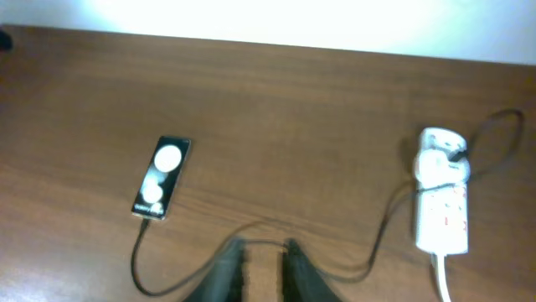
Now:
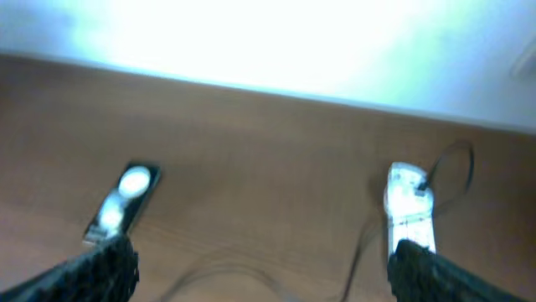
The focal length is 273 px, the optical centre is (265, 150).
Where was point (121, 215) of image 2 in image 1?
[161, 189]
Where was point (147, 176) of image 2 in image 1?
[179, 152]
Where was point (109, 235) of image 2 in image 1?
[153, 207]
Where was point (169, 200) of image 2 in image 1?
[202, 172]
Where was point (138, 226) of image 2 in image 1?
[177, 197]
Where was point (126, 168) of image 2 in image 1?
[158, 145]
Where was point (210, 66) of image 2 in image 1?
[227, 24]
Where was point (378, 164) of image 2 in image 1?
[412, 123]
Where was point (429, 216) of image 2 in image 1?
[463, 183]
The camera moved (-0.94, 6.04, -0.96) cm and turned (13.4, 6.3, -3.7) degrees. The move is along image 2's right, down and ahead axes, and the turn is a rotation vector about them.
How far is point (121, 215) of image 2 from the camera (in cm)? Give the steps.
In image 1: (161, 189)
Lens distortion: small
Without the rotation = (161, 189) rotated by (-13.4, -6.3, 3.7) degrees = (112, 253)
Parallax in y = 253 - 215 = 38 px
Pixels from centre = 253 - 150 = 103 px
Depth = (focal length * move down - pixels from centre * move ahead) / parallax = (273 * 6.04 - 103 * (-0.96)) / 38 = (1648.92 - (-98.88)) / 38 = 1747.8 / 38 = 46.0 cm
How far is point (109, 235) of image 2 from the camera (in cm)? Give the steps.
In image 1: (153, 207)
Lens distortion: small
Without the rotation = (153, 207) rotated by (-13.4, -6.3, 3.7) degrees = (99, 274)
Parallax in y = 274 - 235 = 39 px
Pixels from centre = 274 - 150 = 124 px
Depth = (focal length * move down - pixels from centre * move ahead) / parallax = (273 * 6.04 - 124 * (-0.96)) / 39 = (1648.92 - (-119.04)) / 39 = 1767.96 / 39 = 45.3 cm
